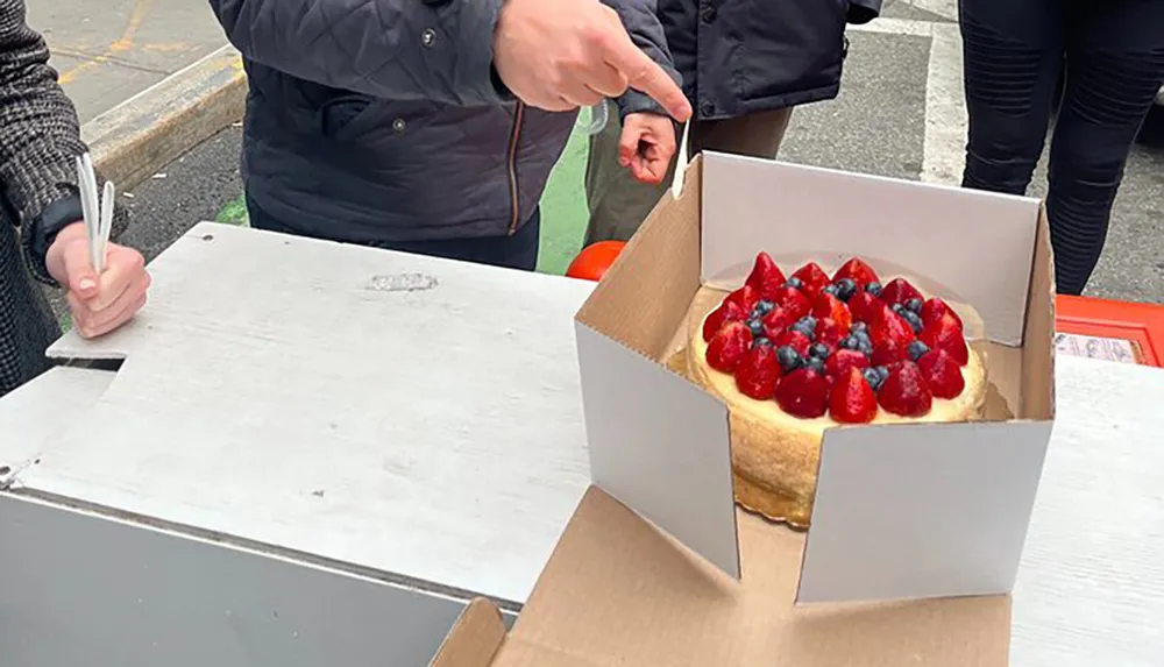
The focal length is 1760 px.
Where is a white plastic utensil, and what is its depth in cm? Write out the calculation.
Location: (96, 211)
Edges: (86, 153), (103, 271)
Apparent span = √((103 − 86)² + (271 − 153)²) = 119 px
Actual span ≈ 9.5 cm
Depth = focal length × actual span ÷ apparent span = 1760 × 9.5 ÷ 119 = 140.5 cm
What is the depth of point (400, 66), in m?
1.33
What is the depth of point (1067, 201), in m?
2.08
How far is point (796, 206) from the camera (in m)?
1.39
